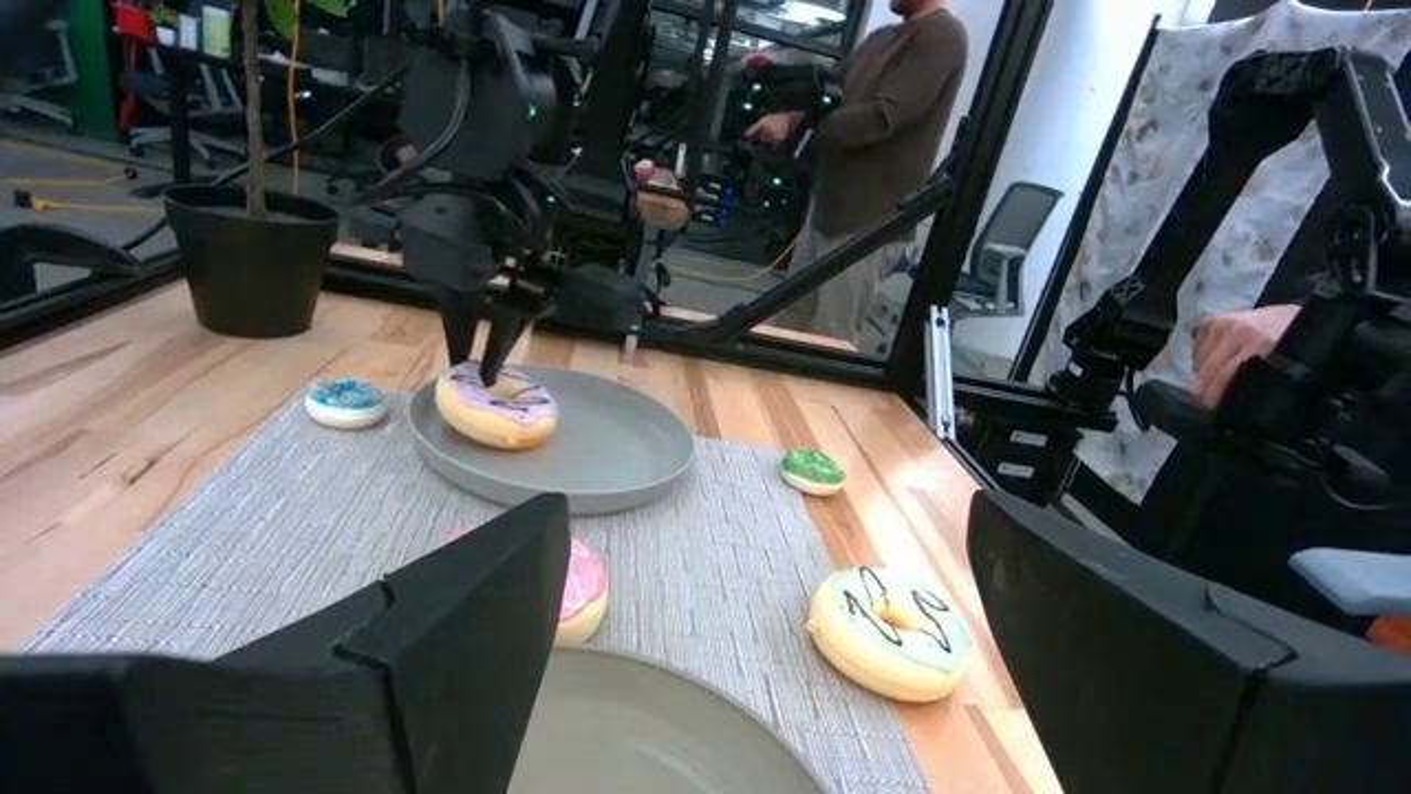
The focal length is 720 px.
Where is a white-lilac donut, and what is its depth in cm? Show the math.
Pixel: (501, 415)
Endpoints: (436, 396), (557, 418)
Size in pixels = √((557 − 436)² + (418 − 396)²) = 123 px
True size ≈ 7.9 cm
Depth = focal length × true size ÷ size in pixels = 720 × 7.9 ÷ 123 = 46.2 cm
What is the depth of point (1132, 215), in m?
2.448
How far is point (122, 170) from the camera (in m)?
3.822
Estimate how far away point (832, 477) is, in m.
0.532
